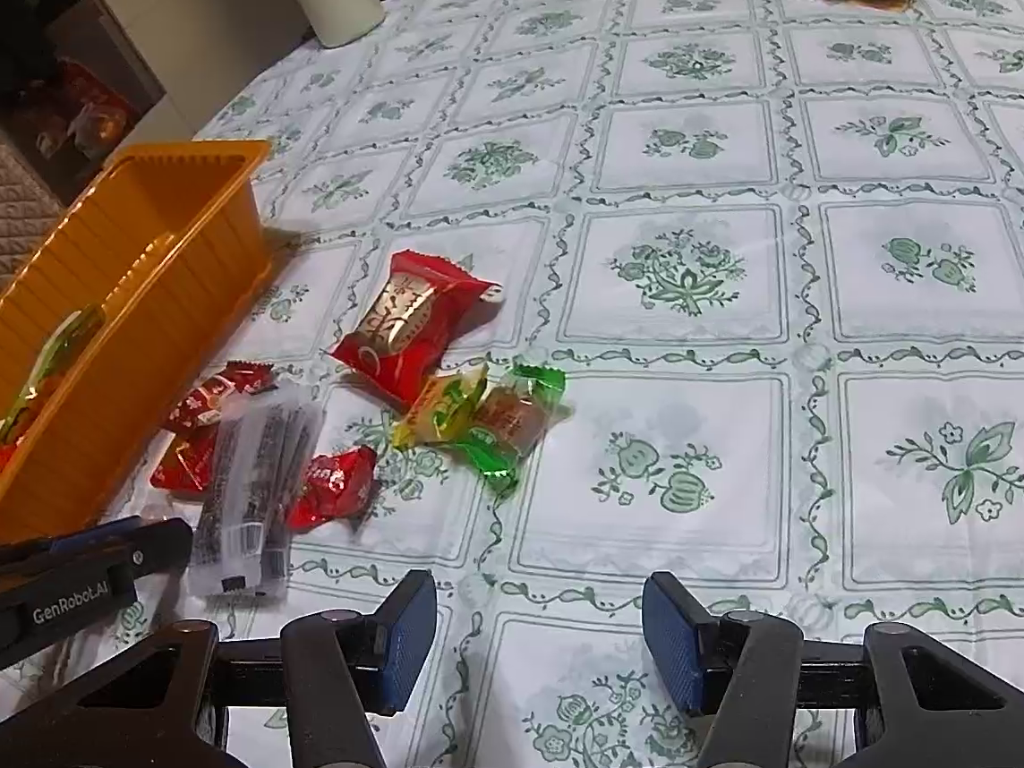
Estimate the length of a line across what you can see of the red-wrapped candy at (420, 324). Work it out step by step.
Actual span ≈ 3.3 cm
Opposite edges: (378, 295), (447, 344)
Span in the image = √((447 − 378)² + (344 − 295)²) = 85 px
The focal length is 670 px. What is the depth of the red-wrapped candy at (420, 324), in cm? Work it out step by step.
Depth = focal length × actual span / span in the image = 670 × 3.3 / 85 = 26.0 cm
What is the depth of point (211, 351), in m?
0.321
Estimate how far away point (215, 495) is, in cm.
23.4
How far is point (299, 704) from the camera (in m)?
0.071
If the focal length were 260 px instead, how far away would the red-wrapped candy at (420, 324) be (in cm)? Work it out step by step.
Depth = focal length × actual span / span in the image = 260 × 3.3 / 85 = 10.1 cm
